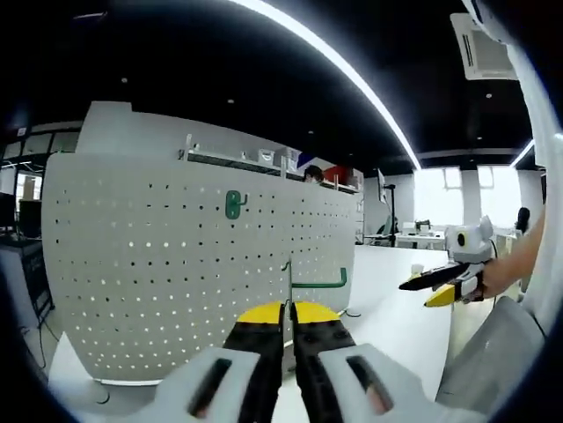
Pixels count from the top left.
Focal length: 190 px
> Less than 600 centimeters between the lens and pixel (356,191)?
yes
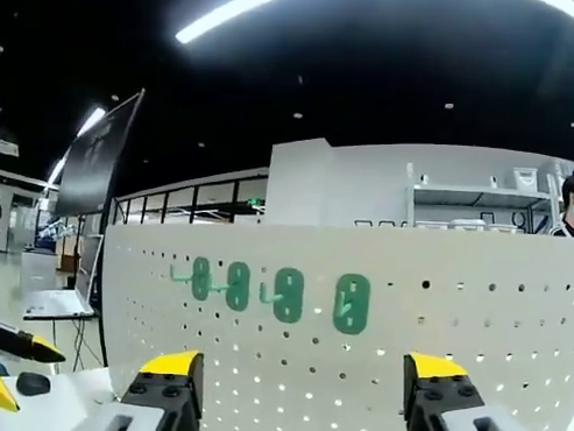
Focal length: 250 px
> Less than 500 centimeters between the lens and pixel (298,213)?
yes
